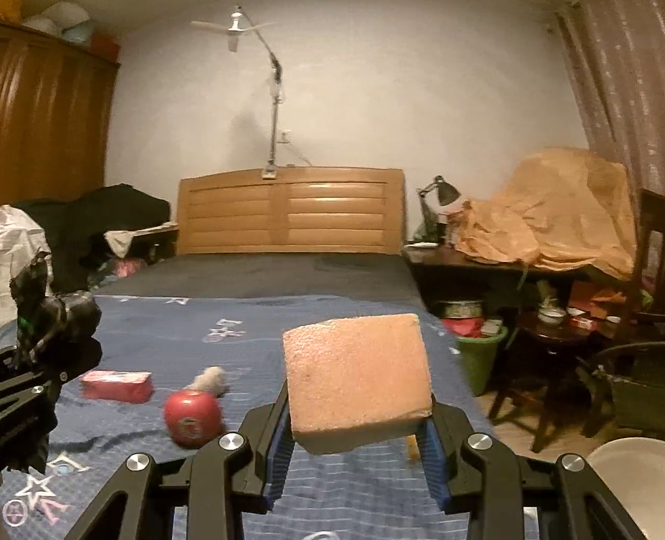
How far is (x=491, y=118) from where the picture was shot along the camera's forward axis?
68.06 inches

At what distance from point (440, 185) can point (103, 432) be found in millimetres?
1638

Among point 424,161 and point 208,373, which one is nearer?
point 208,373

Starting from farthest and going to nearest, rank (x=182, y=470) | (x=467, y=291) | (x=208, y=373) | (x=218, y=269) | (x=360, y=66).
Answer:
1. (x=360, y=66)
2. (x=218, y=269)
3. (x=467, y=291)
4. (x=208, y=373)
5. (x=182, y=470)

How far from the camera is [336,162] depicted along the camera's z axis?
75.42 inches

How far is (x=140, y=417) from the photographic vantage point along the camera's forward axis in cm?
37.2

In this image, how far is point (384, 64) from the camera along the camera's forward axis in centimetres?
176.2

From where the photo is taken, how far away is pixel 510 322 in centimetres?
125.6

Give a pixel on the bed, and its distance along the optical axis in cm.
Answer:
(356, 518), 22.7 cm

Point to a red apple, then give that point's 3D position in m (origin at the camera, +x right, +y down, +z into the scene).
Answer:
(192, 415), at (-0.172, 0.170, 0.335)

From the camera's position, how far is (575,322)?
2.937 ft

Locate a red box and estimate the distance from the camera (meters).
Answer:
(116,385), 0.409 meters

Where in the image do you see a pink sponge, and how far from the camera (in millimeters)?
(356,376), 90 millimeters

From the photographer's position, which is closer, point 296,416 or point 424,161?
point 296,416

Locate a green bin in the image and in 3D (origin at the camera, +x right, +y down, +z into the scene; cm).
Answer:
[480, 360], at (59.3, 35.9, 116.9)

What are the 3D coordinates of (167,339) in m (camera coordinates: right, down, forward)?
(-0.403, 0.159, 0.700)

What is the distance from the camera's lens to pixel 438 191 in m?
1.555

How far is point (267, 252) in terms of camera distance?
1.949 m

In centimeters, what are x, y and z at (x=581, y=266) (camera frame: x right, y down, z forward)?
(98.2, -3.9, 101.1)

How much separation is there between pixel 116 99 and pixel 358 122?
207.3 cm

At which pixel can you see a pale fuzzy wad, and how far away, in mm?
(208,380), 454 mm

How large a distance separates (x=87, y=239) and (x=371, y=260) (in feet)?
5.455

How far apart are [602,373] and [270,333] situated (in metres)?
1.038
